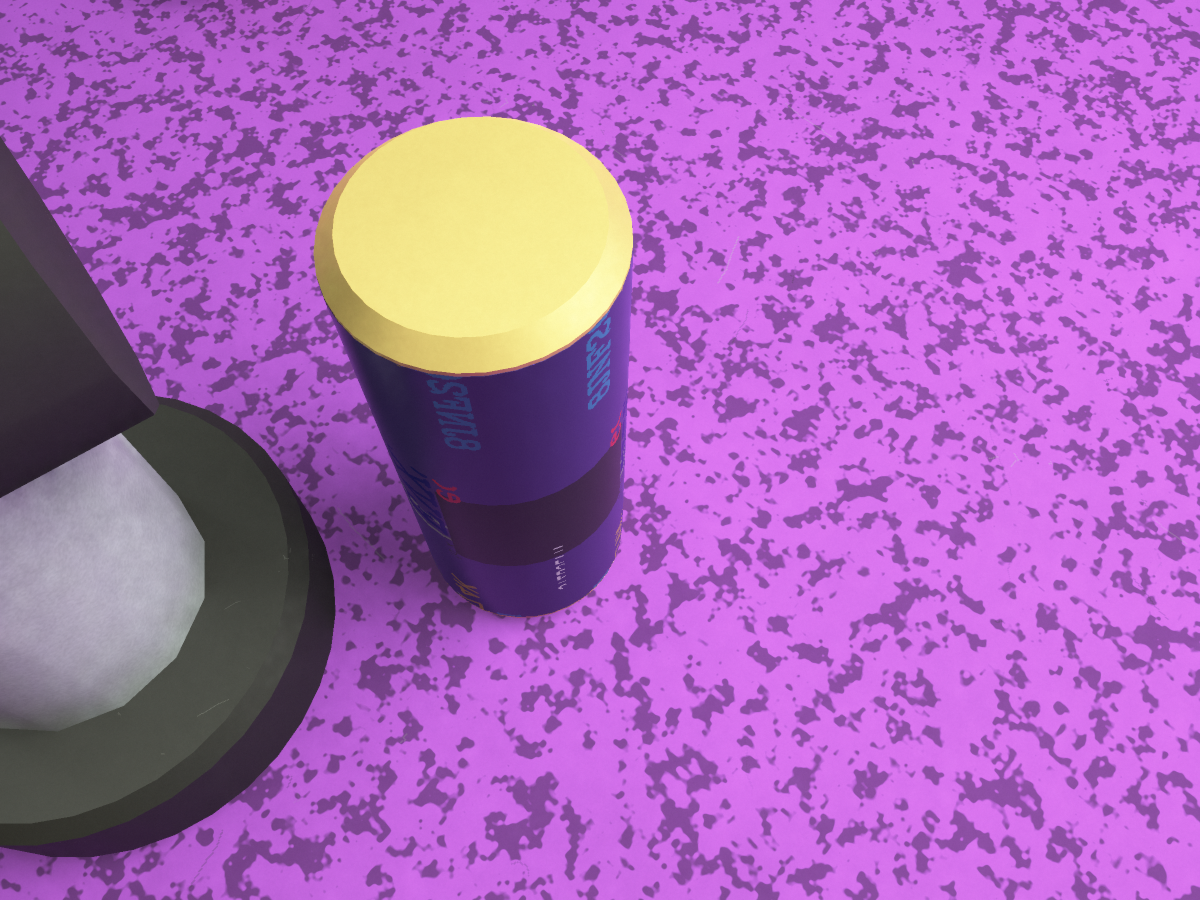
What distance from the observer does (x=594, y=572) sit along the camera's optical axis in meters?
0.265

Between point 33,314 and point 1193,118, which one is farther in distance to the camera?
point 1193,118

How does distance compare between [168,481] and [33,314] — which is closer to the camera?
[33,314]

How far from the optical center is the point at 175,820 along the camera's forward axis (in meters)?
0.241

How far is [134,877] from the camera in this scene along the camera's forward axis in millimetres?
249

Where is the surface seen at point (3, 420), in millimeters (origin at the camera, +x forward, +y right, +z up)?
(132, -76, 4)

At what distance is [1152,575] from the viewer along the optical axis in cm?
28.2

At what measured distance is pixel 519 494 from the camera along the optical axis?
0.202 m

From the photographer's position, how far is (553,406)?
6.95 inches

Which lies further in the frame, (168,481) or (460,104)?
(460,104)

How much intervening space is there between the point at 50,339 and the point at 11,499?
54 mm

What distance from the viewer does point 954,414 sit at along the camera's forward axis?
30.4cm

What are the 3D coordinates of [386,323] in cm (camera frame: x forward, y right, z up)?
(16.0, -3.3, 2.0)

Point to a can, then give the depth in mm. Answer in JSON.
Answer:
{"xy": [492, 347], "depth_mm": 159}

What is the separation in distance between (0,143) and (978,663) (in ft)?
0.813

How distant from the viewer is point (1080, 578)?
281mm

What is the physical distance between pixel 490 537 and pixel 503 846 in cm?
8.3

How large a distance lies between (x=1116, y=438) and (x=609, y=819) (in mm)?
181
